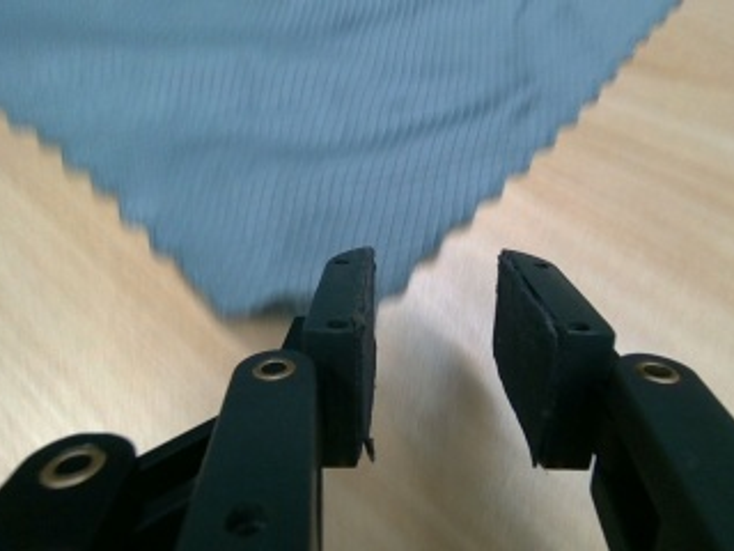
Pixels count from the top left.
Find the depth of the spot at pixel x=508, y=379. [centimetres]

8.7 cm

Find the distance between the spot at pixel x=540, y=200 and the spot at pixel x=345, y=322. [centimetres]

8.9 cm

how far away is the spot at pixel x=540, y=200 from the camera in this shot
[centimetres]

13.9 cm

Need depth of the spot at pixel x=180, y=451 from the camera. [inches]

2.5 in

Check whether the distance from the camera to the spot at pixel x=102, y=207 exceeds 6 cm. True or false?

true

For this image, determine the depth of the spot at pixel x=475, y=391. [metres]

0.114 m

